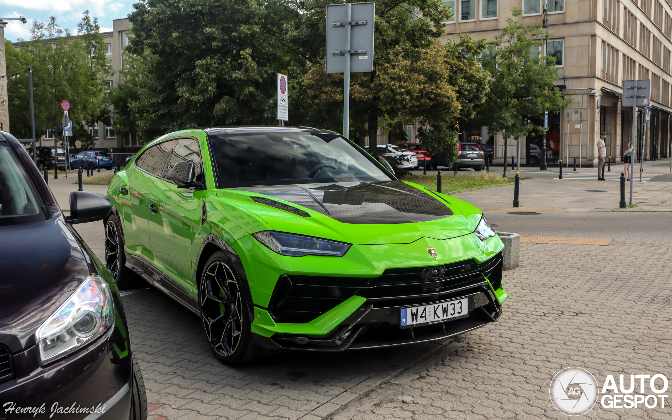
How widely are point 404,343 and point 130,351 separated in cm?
173

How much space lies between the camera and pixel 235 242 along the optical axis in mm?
3840

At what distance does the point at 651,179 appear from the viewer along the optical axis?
26.9 metres

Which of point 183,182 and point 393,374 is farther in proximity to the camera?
point 183,182

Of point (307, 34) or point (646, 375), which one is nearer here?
point (646, 375)

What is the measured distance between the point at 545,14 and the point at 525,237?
112 feet

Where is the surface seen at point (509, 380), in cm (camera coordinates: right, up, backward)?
(108, -106, -386)

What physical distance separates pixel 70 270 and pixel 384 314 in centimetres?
180

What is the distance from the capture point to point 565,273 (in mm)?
7258

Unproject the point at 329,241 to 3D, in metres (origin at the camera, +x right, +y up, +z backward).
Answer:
(-0.04, -0.19, -3.64)

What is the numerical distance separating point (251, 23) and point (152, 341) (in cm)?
2718

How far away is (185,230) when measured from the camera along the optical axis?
15.0 feet

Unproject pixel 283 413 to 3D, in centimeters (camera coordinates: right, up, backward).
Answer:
(-29, -110, -336)

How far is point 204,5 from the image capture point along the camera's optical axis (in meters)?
29.8

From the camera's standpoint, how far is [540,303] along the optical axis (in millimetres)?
5840

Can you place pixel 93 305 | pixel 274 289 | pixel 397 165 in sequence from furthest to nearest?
pixel 397 165 > pixel 274 289 > pixel 93 305

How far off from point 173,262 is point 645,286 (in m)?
4.85

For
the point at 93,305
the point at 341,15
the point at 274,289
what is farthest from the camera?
the point at 341,15

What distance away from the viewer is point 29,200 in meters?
3.03

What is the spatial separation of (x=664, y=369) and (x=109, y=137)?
67234mm

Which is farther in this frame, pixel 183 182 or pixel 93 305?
pixel 183 182

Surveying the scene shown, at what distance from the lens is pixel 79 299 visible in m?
2.28

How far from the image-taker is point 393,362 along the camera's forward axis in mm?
4164
